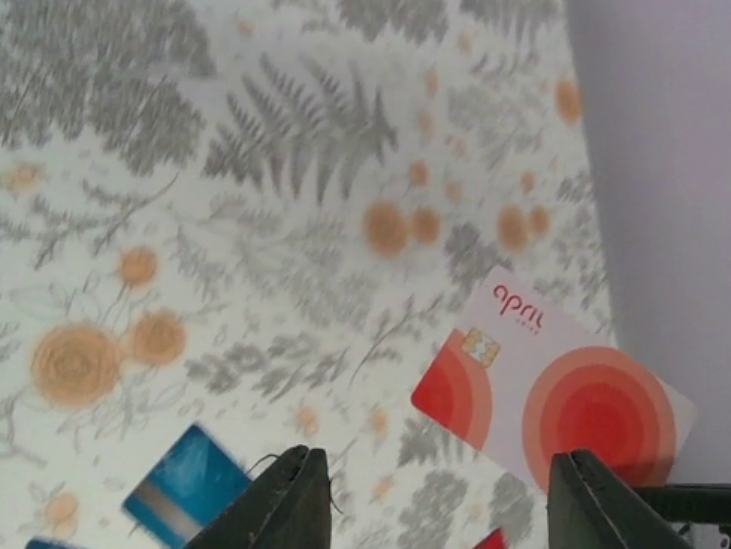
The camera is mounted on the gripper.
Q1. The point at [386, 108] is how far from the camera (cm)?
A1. 46.9 centimeters

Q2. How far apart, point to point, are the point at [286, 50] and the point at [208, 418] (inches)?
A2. 9.1 inches

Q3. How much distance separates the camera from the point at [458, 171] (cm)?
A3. 51.4 centimeters

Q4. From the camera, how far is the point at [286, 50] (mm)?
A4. 419 millimeters

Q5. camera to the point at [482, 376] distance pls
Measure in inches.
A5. 7.8 inches

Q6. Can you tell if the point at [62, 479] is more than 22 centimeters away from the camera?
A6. Yes

